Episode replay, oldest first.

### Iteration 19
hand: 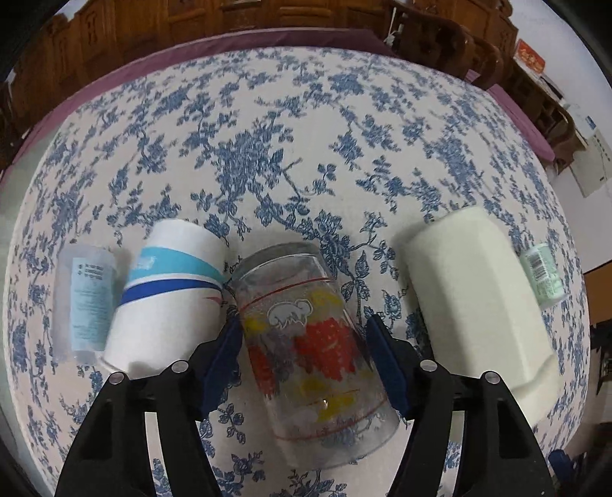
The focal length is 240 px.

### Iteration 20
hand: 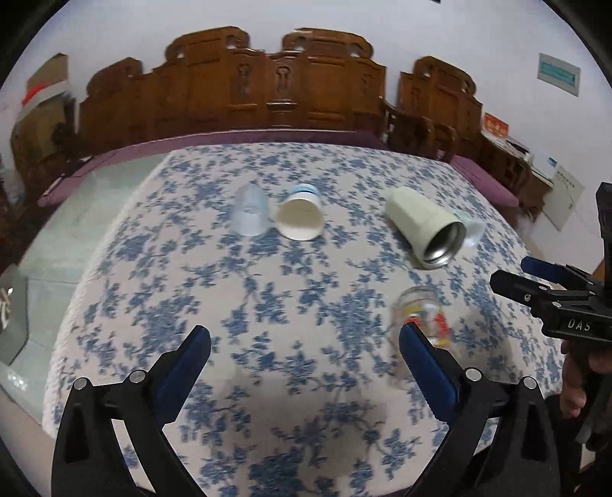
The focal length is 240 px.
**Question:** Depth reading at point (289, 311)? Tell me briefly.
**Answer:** Measured from the camera, point (289, 311) is 271 mm away.

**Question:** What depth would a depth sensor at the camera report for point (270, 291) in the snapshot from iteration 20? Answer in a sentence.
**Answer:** Seen from the camera, point (270, 291) in the snapshot from iteration 20 lies at a depth of 289 mm.

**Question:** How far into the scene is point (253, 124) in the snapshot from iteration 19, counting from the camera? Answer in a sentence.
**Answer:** As far as I can tell, point (253, 124) in the snapshot from iteration 19 is 205 mm from the camera.

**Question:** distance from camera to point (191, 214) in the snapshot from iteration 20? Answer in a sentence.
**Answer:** The depth of point (191, 214) in the snapshot from iteration 20 is 386 mm.

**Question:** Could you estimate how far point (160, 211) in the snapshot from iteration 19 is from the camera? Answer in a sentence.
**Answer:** Along the camera's viewing axis, point (160, 211) in the snapshot from iteration 19 is 167 mm out.

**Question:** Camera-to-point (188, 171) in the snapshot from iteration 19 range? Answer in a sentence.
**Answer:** Seen from the camera, point (188, 171) in the snapshot from iteration 19 lies at a depth of 182 mm.

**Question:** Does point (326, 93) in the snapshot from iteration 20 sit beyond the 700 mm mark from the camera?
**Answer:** yes

